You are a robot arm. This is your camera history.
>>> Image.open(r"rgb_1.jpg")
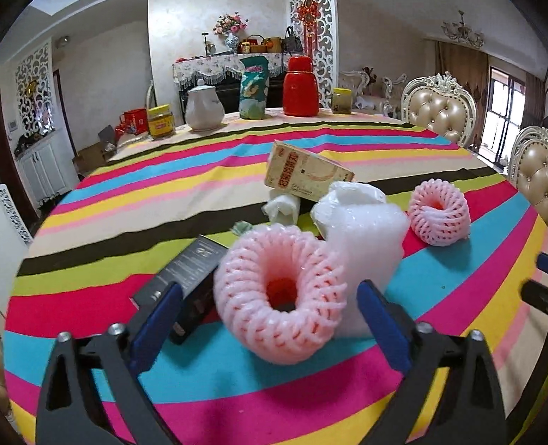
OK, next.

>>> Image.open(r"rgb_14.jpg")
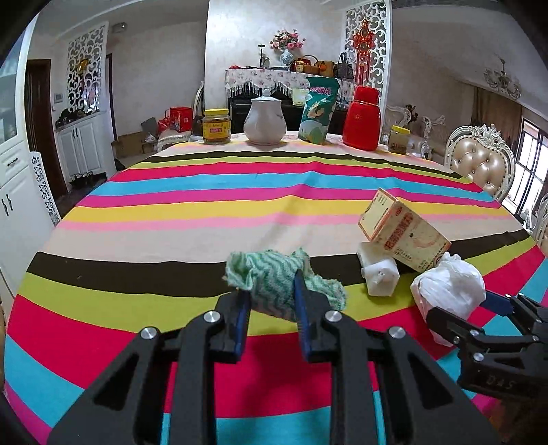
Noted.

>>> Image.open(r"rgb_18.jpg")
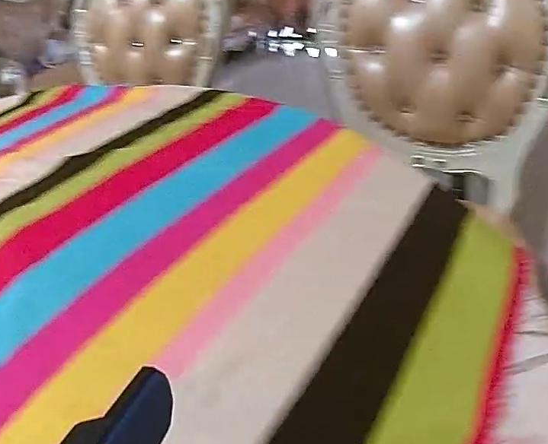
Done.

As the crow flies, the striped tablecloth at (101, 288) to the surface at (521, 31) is 0.831 m.
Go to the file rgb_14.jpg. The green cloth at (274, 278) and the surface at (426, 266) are 0.189 m apart.
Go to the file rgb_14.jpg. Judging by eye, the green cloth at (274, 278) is 0.108 m from the camera.
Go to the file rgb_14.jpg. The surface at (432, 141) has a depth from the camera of 3.030 m.
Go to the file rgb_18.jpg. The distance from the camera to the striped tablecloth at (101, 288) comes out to 0.305 m.
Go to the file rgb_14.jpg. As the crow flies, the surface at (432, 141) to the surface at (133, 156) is 5.581 m.
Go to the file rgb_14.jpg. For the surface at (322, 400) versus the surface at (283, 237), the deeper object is the surface at (283, 237).
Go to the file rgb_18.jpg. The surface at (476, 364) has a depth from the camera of 0.221 m.
